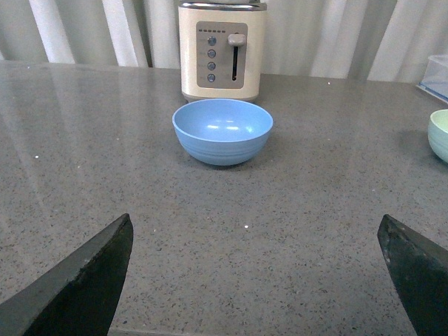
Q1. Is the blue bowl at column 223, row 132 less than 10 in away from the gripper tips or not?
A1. No.

